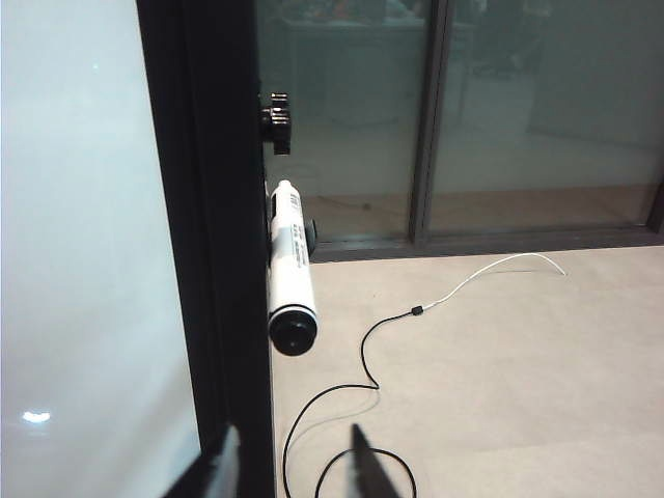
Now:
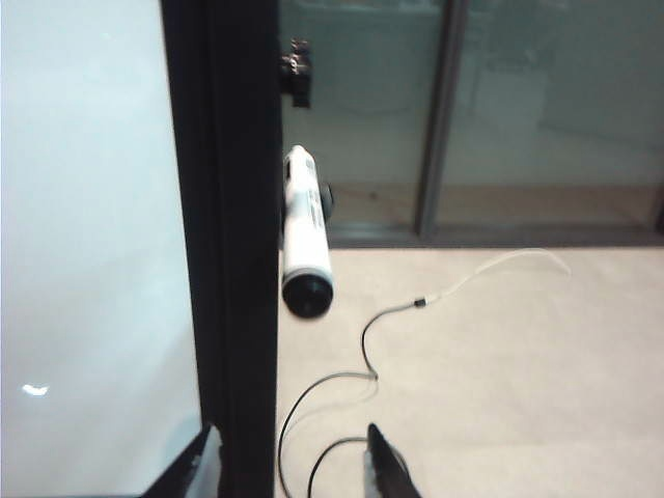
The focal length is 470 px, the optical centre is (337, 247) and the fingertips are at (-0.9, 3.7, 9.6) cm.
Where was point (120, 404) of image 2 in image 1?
[122, 428]
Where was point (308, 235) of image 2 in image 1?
[293, 273]
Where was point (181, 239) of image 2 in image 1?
[172, 272]
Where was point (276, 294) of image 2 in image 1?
[266, 325]
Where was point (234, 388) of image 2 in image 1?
[231, 413]
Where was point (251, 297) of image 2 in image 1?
[243, 328]
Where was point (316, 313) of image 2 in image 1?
[301, 350]
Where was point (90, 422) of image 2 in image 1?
[92, 447]
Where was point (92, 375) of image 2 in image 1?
[92, 403]
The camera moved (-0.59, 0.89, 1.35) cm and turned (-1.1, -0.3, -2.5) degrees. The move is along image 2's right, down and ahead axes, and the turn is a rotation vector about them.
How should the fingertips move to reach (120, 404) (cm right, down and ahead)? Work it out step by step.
Match in image 1: (122, 428)
Lens distortion: small
Without the rotation = (122, 428) rotated by (1.1, 0.3, 2.5) degrees = (119, 408)
Parallax in y = 408 - 404 = 4 px, too small to triangulate
Depth: about 23.0 cm
Right of the camera = (x - centre x) * depth / focal length = (120 - 337) * 23.0 / 470 = -10.6 cm
Down from the camera = (y - centre y) * depth / focal length = (404 - 247) * 23.0 / 470 = 7.7 cm
Offset = (right, down, depth) - fingertips = (-10.6, 7.7, 23.0) - (-0.9, 3.7, 9.6) = (-9.7, 4.0, 13.4) cm
Would closing now pinch that exact spot? no
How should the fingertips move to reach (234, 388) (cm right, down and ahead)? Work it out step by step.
Match in image 1: (231, 413)
Lens distortion: small
Without the rotation = (231, 413) rotated by (1.1, 0.3, 2.5) degrees = (227, 398)
Parallax in y = 398 - 388 = 10 px
Pixels from centre = 398 - 247 = 151 px
Depth = (focal length * move down - pixels from centre * move ahead) / parallax = (470 * 0.89 - 151 * 1.35) / 10 = (418.3 - 203.85) / 10 = 214.45 / 10 = 21.4 cm
Right of the camera = (x - centre x) * depth / focal length = (234 - 337) * 21.4 / 470 = -4.7 cm
Down from the camera = (y - centre y) * depth / focal length = (388 - 247) * 21.4 / 470 = 6.4 cm
Offset = (right, down, depth) - fingertips = (-4.7, 6.4, 21.4) - (-0.9, 3.7, 9.6) = (-3.8, 2.7, 11.8) cm
Would closing now pinch that exact spot? no
